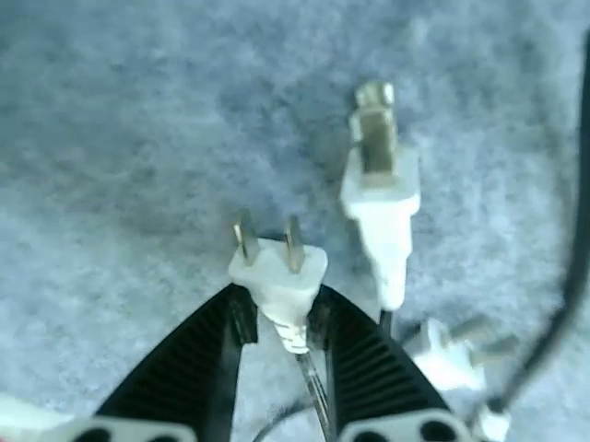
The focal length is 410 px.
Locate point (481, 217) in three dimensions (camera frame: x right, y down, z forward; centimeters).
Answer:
(4.4, -0.1, 10.4)

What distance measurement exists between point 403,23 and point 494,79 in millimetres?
22

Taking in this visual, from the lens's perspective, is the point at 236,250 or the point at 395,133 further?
the point at 236,250

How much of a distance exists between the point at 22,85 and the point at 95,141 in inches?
0.81

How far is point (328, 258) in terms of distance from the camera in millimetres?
118

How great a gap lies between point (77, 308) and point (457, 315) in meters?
0.14

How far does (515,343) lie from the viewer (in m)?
0.13

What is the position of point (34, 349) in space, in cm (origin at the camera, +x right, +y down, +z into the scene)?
(-11.9, 5.6, 18.2)

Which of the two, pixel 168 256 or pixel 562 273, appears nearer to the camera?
pixel 562 273

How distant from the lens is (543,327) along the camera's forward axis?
0.12 metres

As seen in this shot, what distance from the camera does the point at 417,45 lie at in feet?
0.28

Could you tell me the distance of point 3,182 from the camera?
0.12 m

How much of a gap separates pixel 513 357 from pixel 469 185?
0.07 meters

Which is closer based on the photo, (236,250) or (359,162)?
(359,162)

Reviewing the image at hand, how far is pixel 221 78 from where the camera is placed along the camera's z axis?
0.311ft

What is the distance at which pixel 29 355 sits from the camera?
0.19 meters

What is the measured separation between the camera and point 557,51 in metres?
0.08
